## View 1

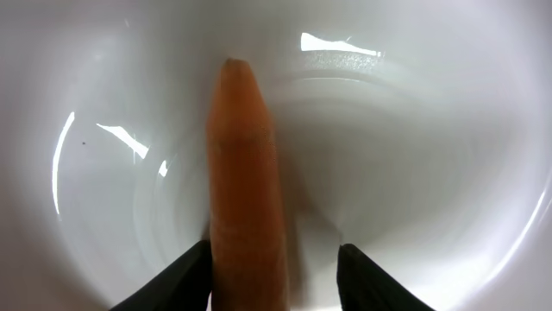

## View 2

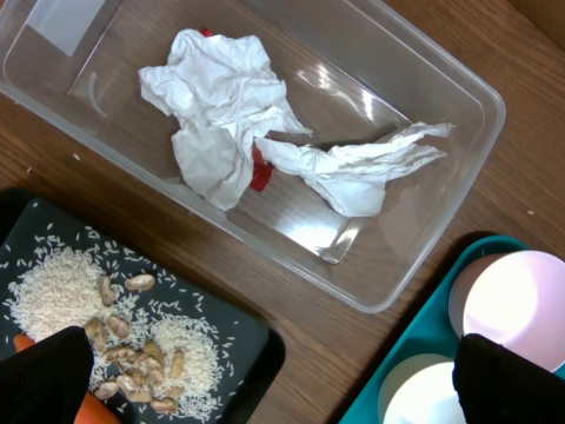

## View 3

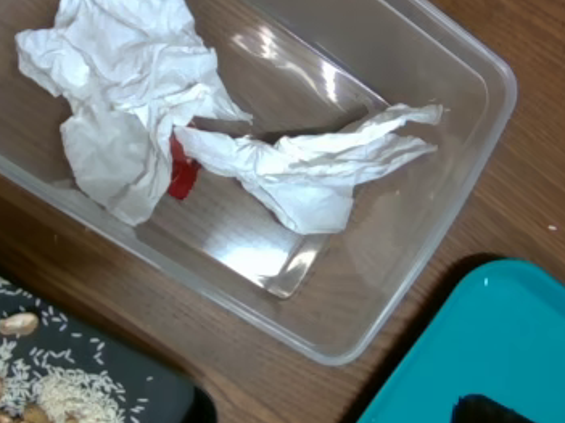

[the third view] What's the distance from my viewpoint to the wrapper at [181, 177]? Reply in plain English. The image puts the wrapper at [181, 177] at a depth of 31.4 centimeters.
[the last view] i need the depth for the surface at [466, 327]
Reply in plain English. The surface at [466, 327] is at a depth of 40.6 centimeters.
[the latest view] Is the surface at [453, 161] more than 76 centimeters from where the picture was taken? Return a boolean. False
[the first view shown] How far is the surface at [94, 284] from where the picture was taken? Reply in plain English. The depth at the surface at [94, 284] is 9.7 centimeters.
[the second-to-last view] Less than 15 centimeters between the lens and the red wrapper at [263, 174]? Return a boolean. False
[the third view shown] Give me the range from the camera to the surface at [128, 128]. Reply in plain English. The surface at [128, 128] is at a depth of 30.3 centimeters.
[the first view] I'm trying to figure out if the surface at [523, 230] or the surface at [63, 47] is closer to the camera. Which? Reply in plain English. The surface at [523, 230] and the surface at [63, 47] differ in depth, and the closer of them is the surface at [63, 47].
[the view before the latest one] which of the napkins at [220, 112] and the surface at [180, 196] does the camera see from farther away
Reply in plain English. For the napkins at [220, 112] versus the surface at [180, 196], the deeper object is the napkins at [220, 112].
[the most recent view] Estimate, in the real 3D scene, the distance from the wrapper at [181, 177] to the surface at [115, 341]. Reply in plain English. The surface at [115, 341] lies at a distance from the wrapper at [181, 177] of about 12.1 centimeters.
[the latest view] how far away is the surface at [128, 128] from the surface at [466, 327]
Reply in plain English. The distance of the surface at [466, 327] from the surface at [128, 128] is about 28.2 centimeters.
